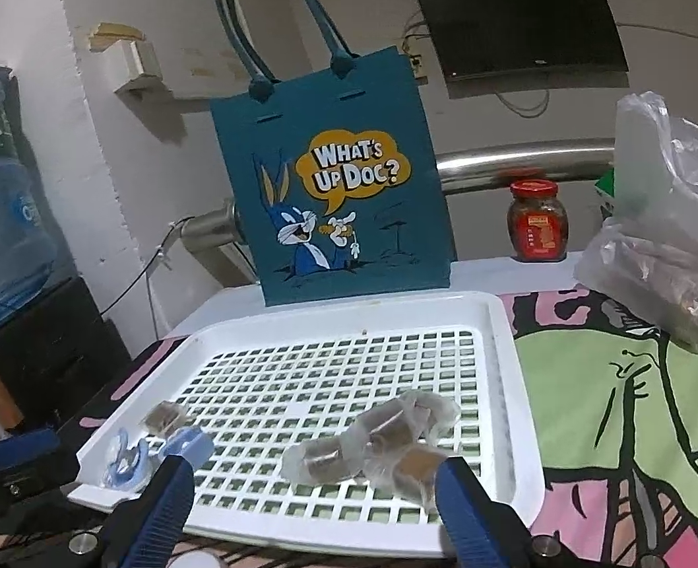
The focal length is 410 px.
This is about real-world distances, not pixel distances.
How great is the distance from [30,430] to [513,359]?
55.5 centimetres

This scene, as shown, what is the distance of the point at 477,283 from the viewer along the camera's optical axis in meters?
0.473

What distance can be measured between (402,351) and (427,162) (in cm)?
23.4

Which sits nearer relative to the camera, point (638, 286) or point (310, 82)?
point (638, 286)

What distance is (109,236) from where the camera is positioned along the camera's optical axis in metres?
0.550

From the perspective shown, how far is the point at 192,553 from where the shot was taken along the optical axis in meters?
0.173

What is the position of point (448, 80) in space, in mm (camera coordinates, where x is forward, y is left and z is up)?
(1381, -388, 785)

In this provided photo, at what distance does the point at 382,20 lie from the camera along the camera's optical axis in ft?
4.529

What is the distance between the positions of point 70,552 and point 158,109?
740 millimetres

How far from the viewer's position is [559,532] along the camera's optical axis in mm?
153

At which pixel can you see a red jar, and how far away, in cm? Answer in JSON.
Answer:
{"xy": [538, 219], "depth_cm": 46.8}

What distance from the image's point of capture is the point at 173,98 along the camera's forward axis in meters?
0.671

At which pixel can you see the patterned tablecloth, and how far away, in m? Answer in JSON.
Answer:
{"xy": [640, 440], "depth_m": 0.185}

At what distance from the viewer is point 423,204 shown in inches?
18.46

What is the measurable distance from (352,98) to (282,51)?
1.007 m

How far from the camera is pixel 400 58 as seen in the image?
0.415 m

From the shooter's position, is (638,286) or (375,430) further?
(638,286)

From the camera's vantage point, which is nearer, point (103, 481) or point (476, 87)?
point (103, 481)

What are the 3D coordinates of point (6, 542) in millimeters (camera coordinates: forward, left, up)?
(192, 285, -202)
